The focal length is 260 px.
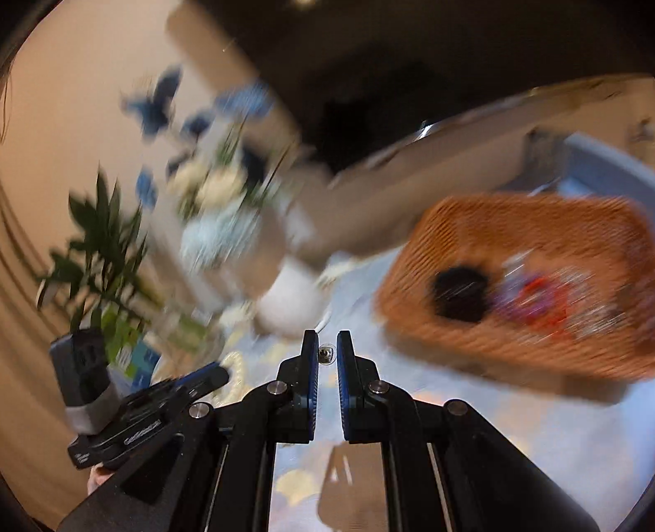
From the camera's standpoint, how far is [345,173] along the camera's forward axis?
0.265 m

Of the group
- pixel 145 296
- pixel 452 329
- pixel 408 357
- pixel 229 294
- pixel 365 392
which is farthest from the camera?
pixel 229 294

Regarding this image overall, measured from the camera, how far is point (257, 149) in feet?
0.880

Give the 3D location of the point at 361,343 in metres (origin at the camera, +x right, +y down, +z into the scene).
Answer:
(0.042, 0.094, 0.299)

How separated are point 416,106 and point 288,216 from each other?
0.270 metres

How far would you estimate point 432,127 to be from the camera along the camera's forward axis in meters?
0.224

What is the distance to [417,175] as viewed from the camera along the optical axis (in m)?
0.361

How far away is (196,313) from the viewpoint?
45.6 cm

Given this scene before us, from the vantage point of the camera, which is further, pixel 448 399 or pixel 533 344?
pixel 448 399

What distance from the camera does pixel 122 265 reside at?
0.321 m

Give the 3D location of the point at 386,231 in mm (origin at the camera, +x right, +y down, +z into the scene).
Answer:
(94, -55, 401)

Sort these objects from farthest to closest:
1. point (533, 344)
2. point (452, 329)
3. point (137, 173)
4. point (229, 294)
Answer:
point (229, 294) → point (137, 173) → point (452, 329) → point (533, 344)

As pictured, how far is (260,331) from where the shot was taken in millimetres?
442

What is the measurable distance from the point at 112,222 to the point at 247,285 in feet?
0.875

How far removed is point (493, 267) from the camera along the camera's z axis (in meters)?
0.245

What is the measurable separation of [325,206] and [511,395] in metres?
0.361

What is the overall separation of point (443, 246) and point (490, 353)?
0.177m

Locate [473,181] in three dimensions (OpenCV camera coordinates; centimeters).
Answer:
(23.9, -14.1, 35.3)

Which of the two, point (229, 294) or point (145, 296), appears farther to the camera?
point (229, 294)

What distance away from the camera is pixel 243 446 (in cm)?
5.0

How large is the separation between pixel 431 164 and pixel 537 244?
0.202m

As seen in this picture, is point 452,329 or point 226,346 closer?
point 452,329

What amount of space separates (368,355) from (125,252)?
41.5 centimetres
